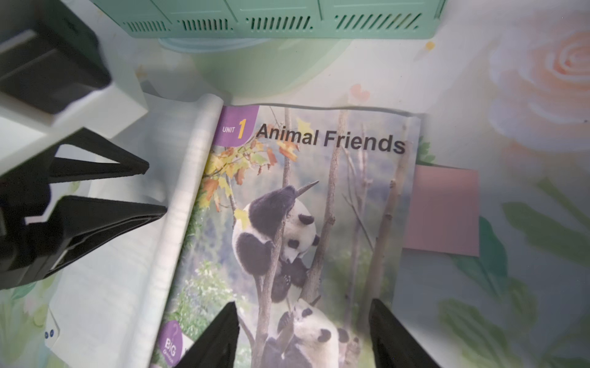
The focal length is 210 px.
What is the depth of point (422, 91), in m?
0.152
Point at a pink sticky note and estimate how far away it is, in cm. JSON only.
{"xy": [443, 220], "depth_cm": 13.4}
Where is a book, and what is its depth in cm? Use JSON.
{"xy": [292, 247], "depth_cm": 15.0}
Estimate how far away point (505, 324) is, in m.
0.118
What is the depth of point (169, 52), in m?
0.229
